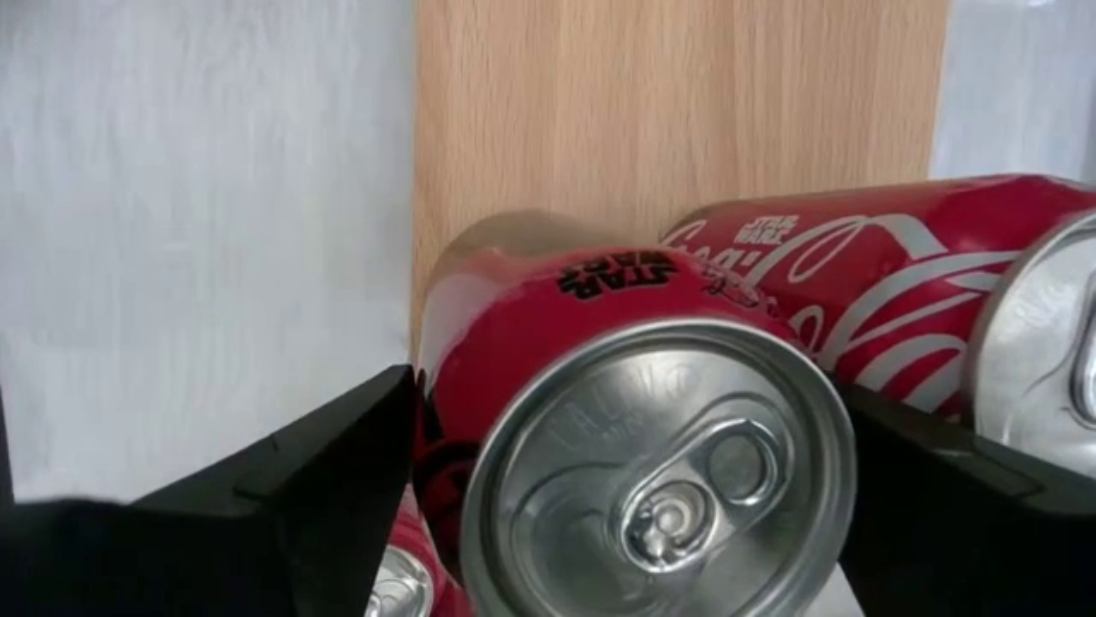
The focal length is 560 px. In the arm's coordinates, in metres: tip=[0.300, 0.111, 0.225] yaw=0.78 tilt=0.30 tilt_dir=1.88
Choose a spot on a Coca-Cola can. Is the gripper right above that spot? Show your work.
Coca-Cola can: at (660, 463)
Spot straight below the gripper: (599, 403)
Gap right in the image ≈ 0.001 m
Gap up in the image ≈ 0.001 m
Image right, in the arm's axes = (cos(yaw), sin(yaw)) = (cos(0.78), sin(0.78)) = (0.711, 0.703)
Image up, in the arm's axes = (-sin(yaw), cos(yaw)) = (-0.703, 0.711)
Move = gap right × image right + gap up × image up = 0.001 × (0.711, 0.703) + 0.001 × (-0.703, 0.711) = (0.000, 0.001) m
Target = tip + move = (0.300, 0.111) + (0.000, 0.001) = (0.300, 0.112) m
Length of the move = √(0.000² + 0.001²) = 0.001 m
Lined up (within 0.02 m)? 0.001 < 0.02, so yes
